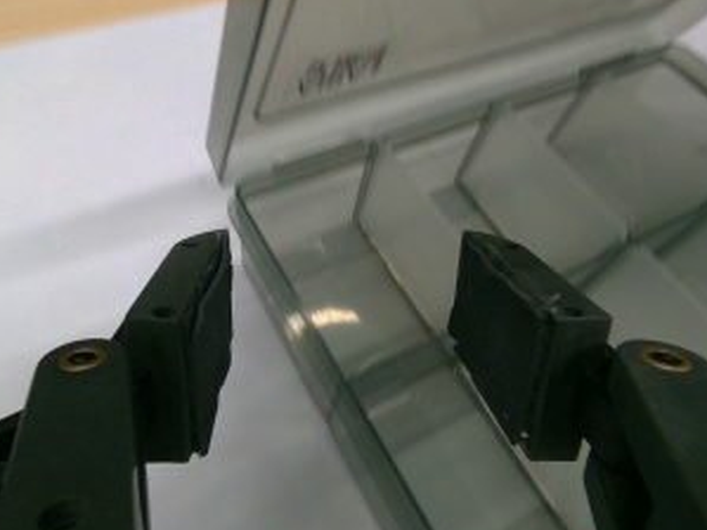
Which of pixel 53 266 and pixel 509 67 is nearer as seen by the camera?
pixel 53 266

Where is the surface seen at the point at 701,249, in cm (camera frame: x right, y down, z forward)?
(12.1, -0.5, 18.9)

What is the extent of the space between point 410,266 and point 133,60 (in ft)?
0.53

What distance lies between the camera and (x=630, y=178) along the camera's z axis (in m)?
0.20

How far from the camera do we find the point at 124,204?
0.18 m

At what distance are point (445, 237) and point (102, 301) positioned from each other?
112 millimetres

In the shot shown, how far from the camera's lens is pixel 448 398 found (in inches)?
6.47

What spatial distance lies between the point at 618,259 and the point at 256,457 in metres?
0.12

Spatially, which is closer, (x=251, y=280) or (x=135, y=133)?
(x=251, y=280)

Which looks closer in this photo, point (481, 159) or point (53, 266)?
point (53, 266)

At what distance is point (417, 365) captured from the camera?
16.8 centimetres

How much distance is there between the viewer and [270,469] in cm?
14.5

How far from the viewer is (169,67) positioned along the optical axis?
229 millimetres

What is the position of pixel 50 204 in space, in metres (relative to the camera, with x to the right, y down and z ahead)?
(-0.112, -0.022, 0.180)

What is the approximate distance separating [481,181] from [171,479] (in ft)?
0.49

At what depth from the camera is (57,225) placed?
0.18m

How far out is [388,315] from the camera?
177mm

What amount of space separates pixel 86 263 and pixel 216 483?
0.09 meters

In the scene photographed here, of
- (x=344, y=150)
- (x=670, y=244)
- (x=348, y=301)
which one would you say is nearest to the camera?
(x=344, y=150)

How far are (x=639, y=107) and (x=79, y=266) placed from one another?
204 millimetres

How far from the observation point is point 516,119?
0.17m

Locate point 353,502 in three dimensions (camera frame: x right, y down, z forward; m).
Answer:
(0.000, 0.067, 0.144)

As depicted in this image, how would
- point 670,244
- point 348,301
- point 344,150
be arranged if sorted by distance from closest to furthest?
point 344,150, point 348,301, point 670,244
